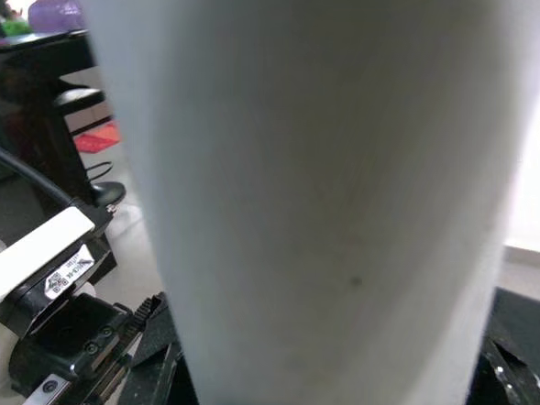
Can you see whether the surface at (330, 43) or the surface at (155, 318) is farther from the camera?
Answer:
the surface at (155, 318)
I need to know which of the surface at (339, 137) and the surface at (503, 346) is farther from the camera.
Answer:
the surface at (503, 346)
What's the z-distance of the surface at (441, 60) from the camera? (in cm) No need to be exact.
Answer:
about 4cm
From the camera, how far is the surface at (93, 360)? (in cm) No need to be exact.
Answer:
about 18cm
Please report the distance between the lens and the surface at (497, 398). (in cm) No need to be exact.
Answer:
about 6cm
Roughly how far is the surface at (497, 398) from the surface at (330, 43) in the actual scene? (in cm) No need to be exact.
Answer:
about 6cm
